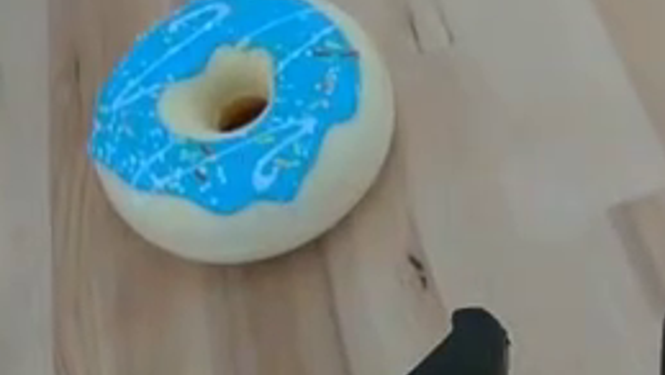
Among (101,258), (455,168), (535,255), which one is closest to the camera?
(535,255)

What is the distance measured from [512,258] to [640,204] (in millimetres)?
37

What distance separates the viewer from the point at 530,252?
0.695 feet

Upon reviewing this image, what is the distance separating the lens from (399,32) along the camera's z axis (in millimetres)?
264

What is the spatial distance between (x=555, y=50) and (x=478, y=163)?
0.044 m

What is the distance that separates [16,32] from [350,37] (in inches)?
5.53

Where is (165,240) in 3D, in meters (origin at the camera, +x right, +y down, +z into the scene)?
(-0.041, 0.014, 0.229)

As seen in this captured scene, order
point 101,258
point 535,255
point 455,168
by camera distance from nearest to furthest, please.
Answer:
point 535,255, point 455,168, point 101,258

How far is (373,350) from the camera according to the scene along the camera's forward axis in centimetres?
21.3

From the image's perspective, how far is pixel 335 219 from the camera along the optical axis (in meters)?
0.224

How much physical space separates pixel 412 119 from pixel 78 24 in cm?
13.0

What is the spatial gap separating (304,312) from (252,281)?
0.060 ft

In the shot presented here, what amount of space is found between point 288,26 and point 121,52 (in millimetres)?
82

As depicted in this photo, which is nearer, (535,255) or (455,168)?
(535,255)

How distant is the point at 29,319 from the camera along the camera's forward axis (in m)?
0.252

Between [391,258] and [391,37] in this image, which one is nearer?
[391,258]

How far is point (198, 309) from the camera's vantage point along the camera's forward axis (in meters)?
0.235

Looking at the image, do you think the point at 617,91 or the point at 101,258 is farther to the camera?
the point at 101,258

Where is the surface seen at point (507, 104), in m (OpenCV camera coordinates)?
(0.050, -0.024, 0.238)

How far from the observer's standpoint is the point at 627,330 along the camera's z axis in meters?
0.194

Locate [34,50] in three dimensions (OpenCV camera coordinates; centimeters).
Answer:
(-9.8, -4.6, 30.9)

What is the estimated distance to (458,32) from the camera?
0.256m

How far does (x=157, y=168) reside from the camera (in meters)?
0.225
